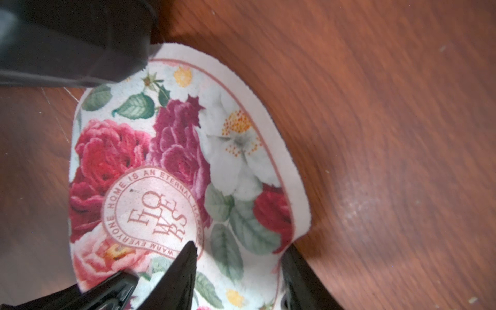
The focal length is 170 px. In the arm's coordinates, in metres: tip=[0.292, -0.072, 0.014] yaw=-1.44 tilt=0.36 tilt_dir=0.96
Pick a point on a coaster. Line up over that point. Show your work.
Coaster: at (171, 165)
Where the gripper would land: (241, 252)
Error right in the image ~ -0.041 m
Error up in the image ~ 0.043 m
Image right, in the arm's axes = (cos(yaw), sin(yaw)) = (cos(-1.44), sin(-1.44)) = (0.130, -0.991)
Image up, in the arm's axes = (-sin(yaw), cos(yaw)) = (0.991, 0.130)
Move = error right * image right + error up * image up = -0.041 * (0.130, -0.991) + 0.043 * (0.991, 0.130) = (0.037, 0.046) m
New position = tip + move = (0.292, -0.072) + (0.037, 0.046) = (0.329, -0.026) m
Distance to move = sqrt(0.037**2 + 0.046**2) = 0.059 m
Lined up before moving (within 0.02 m)? 0.059 >= 0.02, so no
